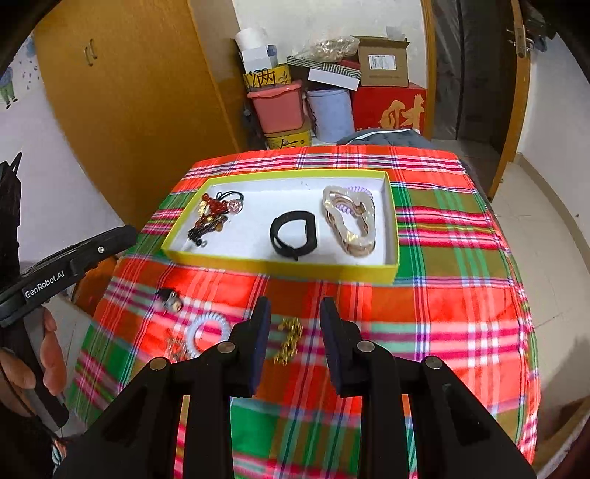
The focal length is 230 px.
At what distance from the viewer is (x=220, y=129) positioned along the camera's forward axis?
662 mm

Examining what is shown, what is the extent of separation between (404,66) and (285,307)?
3.773ft

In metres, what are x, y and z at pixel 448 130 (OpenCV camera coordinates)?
(1.187, -0.897, 1.260)

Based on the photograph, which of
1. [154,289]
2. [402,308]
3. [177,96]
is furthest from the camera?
[177,96]

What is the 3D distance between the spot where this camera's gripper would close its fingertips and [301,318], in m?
0.084

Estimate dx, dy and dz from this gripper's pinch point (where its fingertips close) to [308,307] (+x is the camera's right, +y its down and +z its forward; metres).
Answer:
(0.014, 0.021, 0.083)

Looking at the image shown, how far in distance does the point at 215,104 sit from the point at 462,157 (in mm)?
1533

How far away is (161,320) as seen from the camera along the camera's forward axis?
0.757ft

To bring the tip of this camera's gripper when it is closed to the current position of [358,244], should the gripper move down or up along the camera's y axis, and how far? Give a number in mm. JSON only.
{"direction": "up", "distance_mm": 40}

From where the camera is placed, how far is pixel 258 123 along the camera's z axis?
0.864 metres

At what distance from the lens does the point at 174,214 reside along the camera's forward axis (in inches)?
14.25

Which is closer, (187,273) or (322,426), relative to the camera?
(322,426)

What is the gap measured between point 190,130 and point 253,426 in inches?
32.19

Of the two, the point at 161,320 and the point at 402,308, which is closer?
the point at 402,308

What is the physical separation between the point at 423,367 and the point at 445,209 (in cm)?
26.6

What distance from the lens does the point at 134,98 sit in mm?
510

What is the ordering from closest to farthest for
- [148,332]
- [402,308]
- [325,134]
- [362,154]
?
[402,308] → [148,332] → [362,154] → [325,134]

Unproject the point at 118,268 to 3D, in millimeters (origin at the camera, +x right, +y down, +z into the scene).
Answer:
(-298, 36, 303)

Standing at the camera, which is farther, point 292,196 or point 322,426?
point 292,196

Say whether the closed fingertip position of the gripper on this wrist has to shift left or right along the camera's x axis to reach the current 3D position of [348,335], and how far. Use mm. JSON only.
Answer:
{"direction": "right", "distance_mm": 22}

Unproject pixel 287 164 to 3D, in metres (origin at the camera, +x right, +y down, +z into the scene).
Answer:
(-0.011, -0.148, 0.385)

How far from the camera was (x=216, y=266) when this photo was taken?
0.839ft

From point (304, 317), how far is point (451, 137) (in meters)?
1.871

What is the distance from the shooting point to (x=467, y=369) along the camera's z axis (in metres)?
0.136

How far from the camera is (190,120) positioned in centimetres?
62.1

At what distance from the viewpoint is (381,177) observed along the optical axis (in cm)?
27.8

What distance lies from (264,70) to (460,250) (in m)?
0.913
